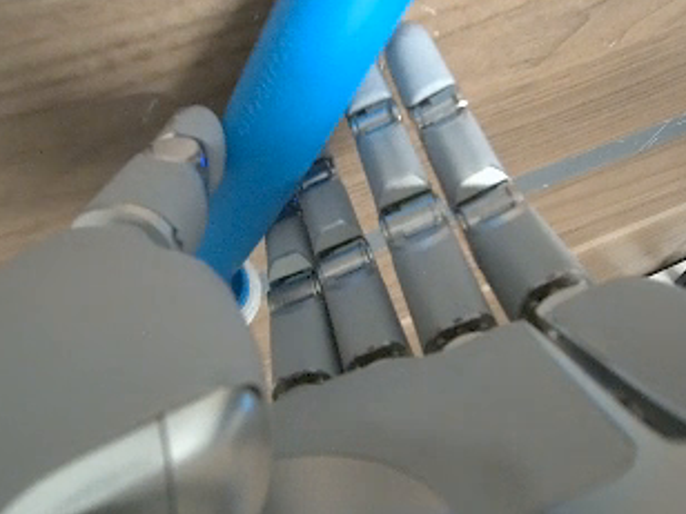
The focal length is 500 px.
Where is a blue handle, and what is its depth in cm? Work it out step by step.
Pixel: (310, 47)
Endpoints: (249, 59), (344, 109)
Size in the image = √((344 − 249)² + (109 − 59)²) = 107 px
Physical size ≈ 2.4 cm
Distance from the camera = focal length × physical size / size in the image = 500 × 2.4 / 107 = 11.2 cm
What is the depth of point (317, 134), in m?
0.116
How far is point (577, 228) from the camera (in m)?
0.290
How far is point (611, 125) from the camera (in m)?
0.233
